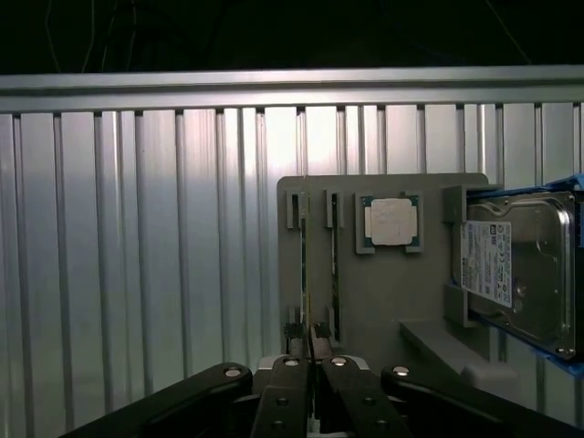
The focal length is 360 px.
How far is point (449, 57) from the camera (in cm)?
116.1
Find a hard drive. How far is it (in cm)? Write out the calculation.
Pixel: (517, 257)
Edges: (518, 194), (518, 337)
Apparent span = 337 - 194 = 143 px
Physical span ≈ 10.0 cm
Distance from the camera = focal length * physical span / apparent span = 360 * 10.0 / 143 = 25.2 cm
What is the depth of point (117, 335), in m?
0.352
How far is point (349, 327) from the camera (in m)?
0.346
